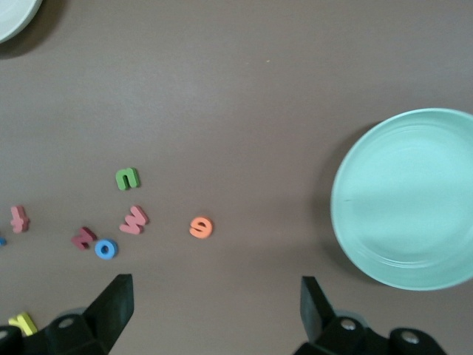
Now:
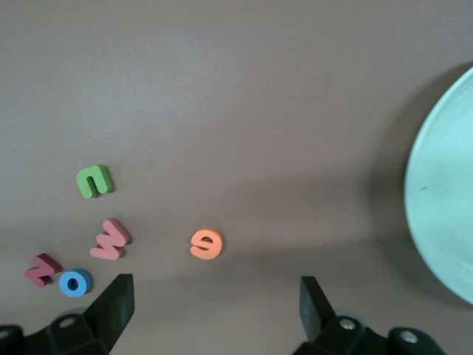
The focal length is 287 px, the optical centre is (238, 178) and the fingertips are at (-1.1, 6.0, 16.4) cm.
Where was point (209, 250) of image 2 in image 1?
[203, 232]
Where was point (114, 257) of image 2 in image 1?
[136, 232]
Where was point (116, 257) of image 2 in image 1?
[137, 232]
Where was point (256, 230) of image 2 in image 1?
[236, 221]
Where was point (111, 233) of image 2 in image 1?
[136, 215]
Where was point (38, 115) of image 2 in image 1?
[92, 128]
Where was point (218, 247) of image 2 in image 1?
[209, 230]
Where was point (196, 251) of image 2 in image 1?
[194, 231]
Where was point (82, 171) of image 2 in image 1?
[120, 171]
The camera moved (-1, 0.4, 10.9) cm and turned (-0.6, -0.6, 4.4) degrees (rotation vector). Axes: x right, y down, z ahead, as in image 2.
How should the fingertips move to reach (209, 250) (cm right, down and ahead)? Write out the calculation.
Same point in image 1: (203, 232)
Lens distortion: small
Corrected for the turn = (203, 232) rotated by (0.6, 0.6, -4.4) degrees = (210, 231)
Disparity in y = 231 − 250 = -19 px
Pixels from centre = 231 − 178 = 53 px
Depth = (focal length × move down − pixels from centre × move ahead) ÷ disparity = (287 × 0.4 − 53 × 10.9) ÷ (-19) = (114.8 − 577.7) ÷ (-19) = -462.9 ÷ (-19) = 24.4 cm
Right of the camera = (x − centre x) × depth ÷ focal length = (209 − 238) × 24.4 ÷ 287 = -2.5 cm
Down from the camera = (y − centre y) × depth ÷ focal length = (250 − 178) × 24.4 ÷ 287 = 6.1 cm
Offset = (right, down, depth) − fingertips = (-2.5, 6.1, 24.4) − (-1.1, 6.0, 16.4) = (-1.4, 0.1, 8.0) cm
Would the fingertips close on that exact spot? no
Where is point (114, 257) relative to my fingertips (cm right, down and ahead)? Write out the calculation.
Same point in image 1: (136, 232)
Lens distortion: small
Corrected for the turn = (136, 232) rotated by (0.6, 0.6, -4.4) degrees = (144, 236)
Disparity in x = 144 − 114 = 30 px
Pixels from centre = 144 − 238 = -94 px
Depth = (focal length × move right − pixels from centre × move ahead) ÷ disparity = (287 × (-1) − (-94) × 10.9) ÷ 30 = (-287 − (-1024.6)) ÷ 30 = 737.6 ÷ 30 = 24.6 cm
Right of the camera ≈ -10.8 cm
Down from the camera ≈ 6.9 cm
Offset = (right, down, depth) − fingertips = (-10.8, 6.9, 24.6) − (-1.1, 6.0, 16.4) = (-9.7, 0.9, 8.2) cm
Would the fingertips close on that exact spot? no
